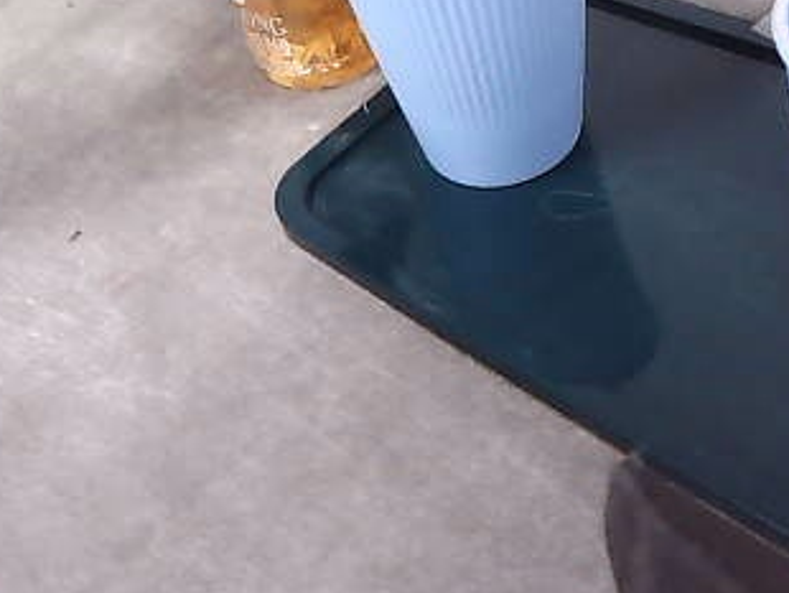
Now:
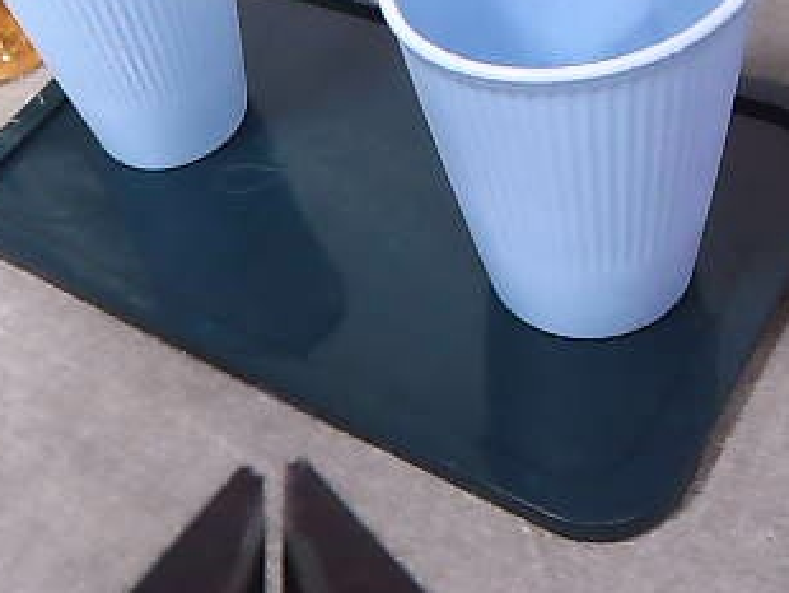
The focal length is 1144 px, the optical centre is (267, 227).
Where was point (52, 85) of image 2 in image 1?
[383, 95]
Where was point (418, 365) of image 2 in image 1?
[759, 422]
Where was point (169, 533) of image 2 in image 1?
[475, 556]
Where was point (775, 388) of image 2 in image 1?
out of view
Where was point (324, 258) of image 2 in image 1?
[657, 296]
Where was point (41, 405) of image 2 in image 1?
[353, 410]
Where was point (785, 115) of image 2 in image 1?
out of view
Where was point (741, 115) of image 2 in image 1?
out of view
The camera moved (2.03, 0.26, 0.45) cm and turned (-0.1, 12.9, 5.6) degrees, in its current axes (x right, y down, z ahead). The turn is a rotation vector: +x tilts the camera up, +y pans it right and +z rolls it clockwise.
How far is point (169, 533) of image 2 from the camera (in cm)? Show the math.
Match in image 1: (475, 556)
Lens distortion: small
Corrected for the turn = (475, 556) rotated by (0.1, -12.9, -5.6) degrees = (246, 539)
Parallax in x = 246 - 169 = 77 px
Pixels from centre = 246 - 267 = -21 px
Depth = (focal length · move right - pixels from centre · move ahead) / parallax = (1144 · 2.03 - (-21) · 0.45) / 77 = (2322.32 - (-9.45)) / 77 = 2331.77 / 77 = 30.3 cm
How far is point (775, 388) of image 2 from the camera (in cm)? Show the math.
Match in image 1: out of view, so can't triangulate
Estimated depth ≈ 29.6 cm
